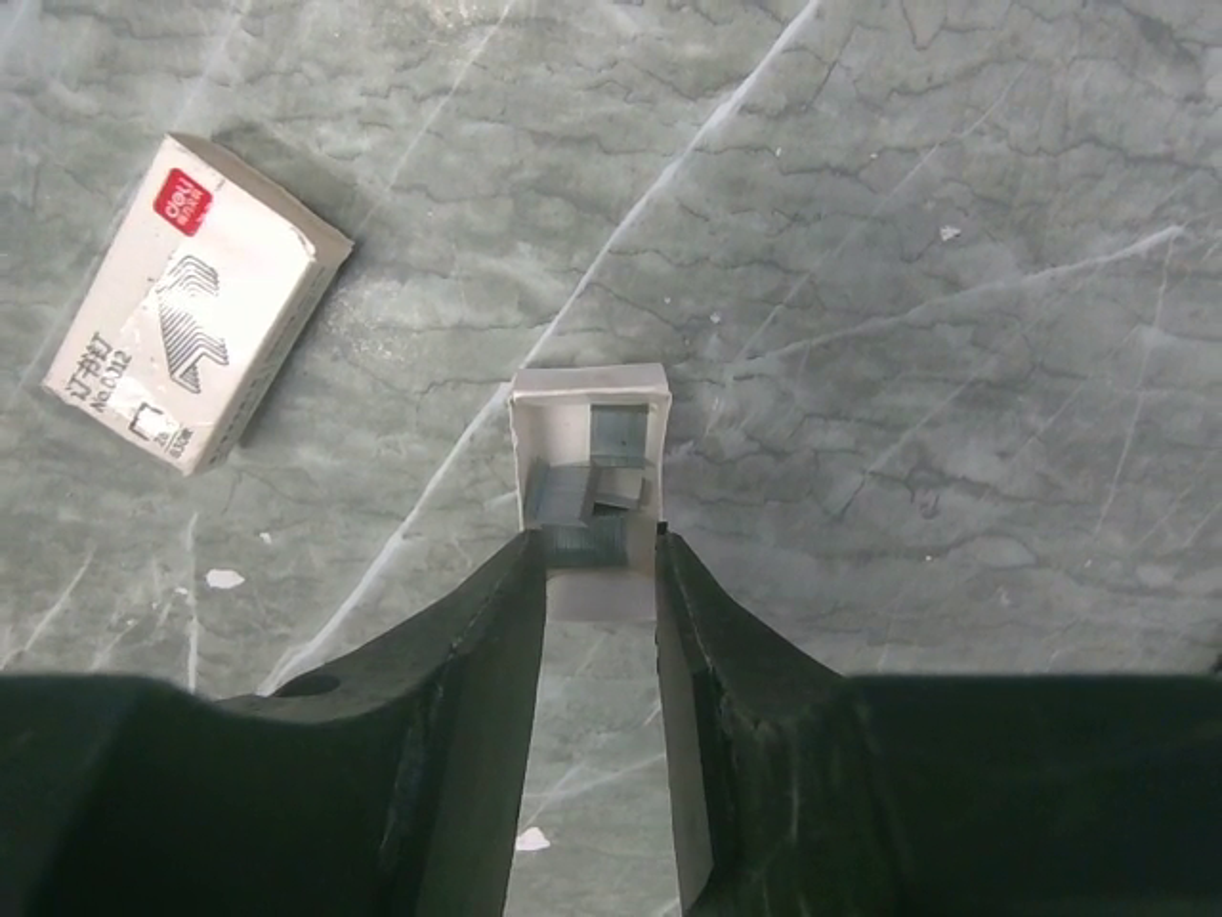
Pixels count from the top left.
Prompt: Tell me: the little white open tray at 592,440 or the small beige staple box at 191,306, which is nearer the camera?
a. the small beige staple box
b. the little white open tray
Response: a.

